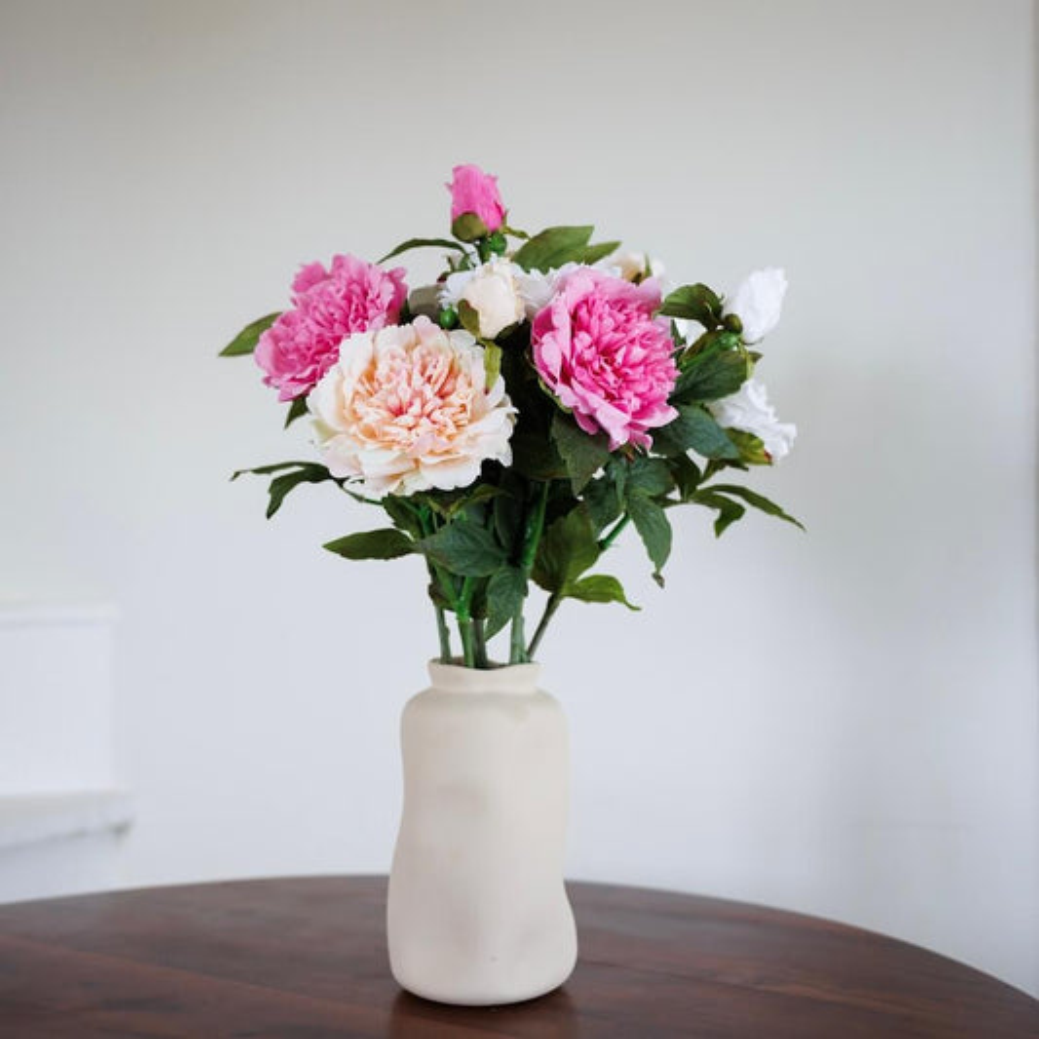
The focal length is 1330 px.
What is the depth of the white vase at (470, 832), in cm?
97.5
